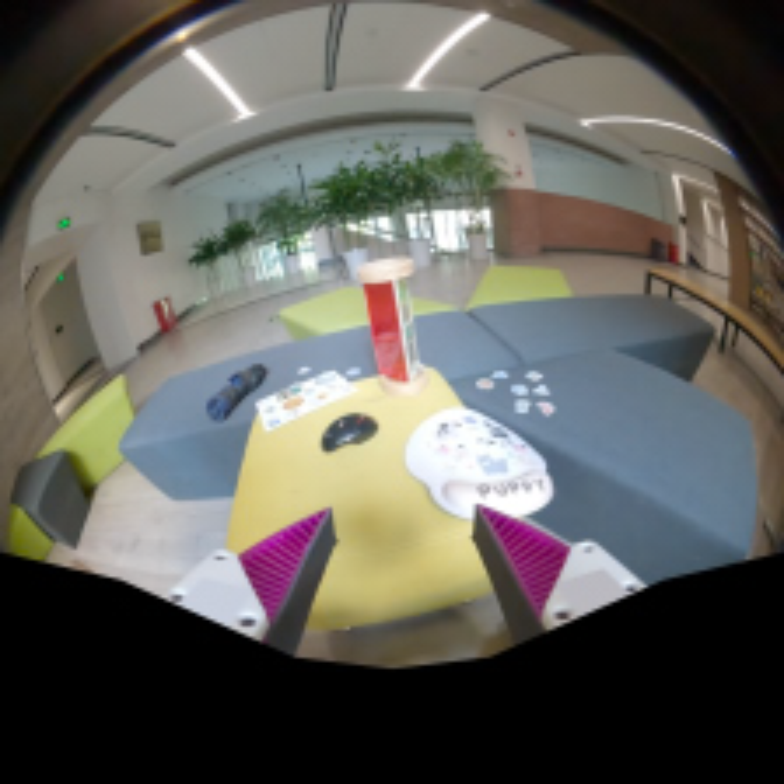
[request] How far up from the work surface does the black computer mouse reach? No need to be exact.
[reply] The black computer mouse stands 3 centimetres high.
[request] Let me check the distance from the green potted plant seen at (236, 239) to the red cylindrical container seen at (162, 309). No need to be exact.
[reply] As the crow flies, the green potted plant seen at (236, 239) to the red cylindrical container seen at (162, 309) is 214 centimetres.
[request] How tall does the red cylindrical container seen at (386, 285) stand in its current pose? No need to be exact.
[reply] The red cylindrical container seen at (386, 285) rises 24 centimetres from the work surface.
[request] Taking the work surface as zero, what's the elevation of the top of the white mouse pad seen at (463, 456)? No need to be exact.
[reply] Measured up from the work surface, the highest point of the white mouse pad seen at (463, 456) is at 2 centimetres.
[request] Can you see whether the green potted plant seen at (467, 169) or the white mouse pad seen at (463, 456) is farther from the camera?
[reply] As for the green potted plant seen at (467, 169) and the white mouse pad seen at (463, 456), the farther away is the green potted plant.
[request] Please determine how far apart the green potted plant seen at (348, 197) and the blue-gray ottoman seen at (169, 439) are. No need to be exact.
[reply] distance from the green potted plant seen at (348, 197) to the blue-gray ottoman seen at (169, 439) is roughly 365 centimetres
